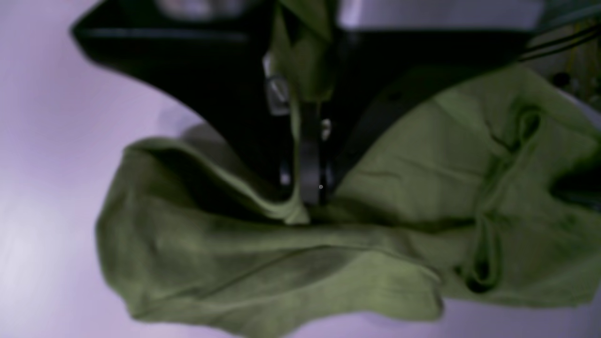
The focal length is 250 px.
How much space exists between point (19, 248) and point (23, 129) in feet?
0.21

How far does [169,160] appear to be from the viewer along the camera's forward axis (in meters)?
0.14

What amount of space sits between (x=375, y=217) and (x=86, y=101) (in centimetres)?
18.5

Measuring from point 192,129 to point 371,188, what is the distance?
4.79 inches

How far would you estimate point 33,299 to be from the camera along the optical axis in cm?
13.2

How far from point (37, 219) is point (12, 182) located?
0.02m

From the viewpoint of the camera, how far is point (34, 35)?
0.13m

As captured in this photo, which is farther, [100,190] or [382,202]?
[382,202]

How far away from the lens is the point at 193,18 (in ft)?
0.13

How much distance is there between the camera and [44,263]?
13.3cm

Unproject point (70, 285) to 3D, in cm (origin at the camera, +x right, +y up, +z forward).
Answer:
(-12.6, -6.3, 13.7)

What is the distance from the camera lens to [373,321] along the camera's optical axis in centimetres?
18.7

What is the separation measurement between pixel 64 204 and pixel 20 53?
8.3cm

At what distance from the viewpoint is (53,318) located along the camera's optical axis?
0.443ft

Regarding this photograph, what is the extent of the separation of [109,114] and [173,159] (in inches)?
1.73

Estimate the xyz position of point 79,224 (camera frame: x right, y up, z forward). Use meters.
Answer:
(-0.120, -0.030, 0.137)

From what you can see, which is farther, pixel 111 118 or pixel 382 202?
pixel 382 202

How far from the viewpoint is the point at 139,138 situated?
0.469 feet

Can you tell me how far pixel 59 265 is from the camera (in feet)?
0.44

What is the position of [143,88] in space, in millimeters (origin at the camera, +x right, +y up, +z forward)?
(-89, 45, 143)
